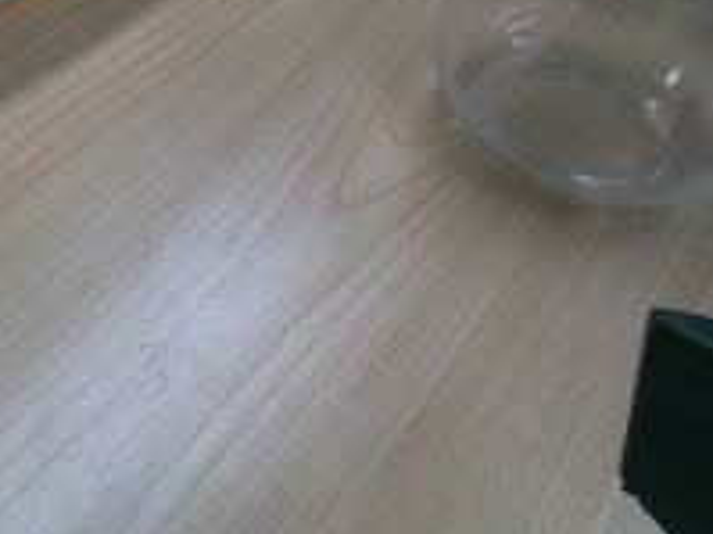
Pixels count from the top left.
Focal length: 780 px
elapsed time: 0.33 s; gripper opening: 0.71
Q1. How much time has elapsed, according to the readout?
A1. 0.33 s

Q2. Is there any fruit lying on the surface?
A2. No, there isn't.

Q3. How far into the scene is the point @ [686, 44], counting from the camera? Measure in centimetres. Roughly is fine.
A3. Its depth is about 15 cm.

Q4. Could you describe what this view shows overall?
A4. A pale wooden surface with visible grain fills most of the view, with a soft patch of reflected light on its left side. A clear, round bowl-like container sits at the upper right, partly cut off. A dark, angular piece, probably part of the gripper, pokes in at the lower right edge.

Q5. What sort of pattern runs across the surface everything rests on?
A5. It has a wood grain of fine diagonal lines, with some curving into pointed loops.

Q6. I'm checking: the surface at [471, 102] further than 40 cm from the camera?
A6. No.

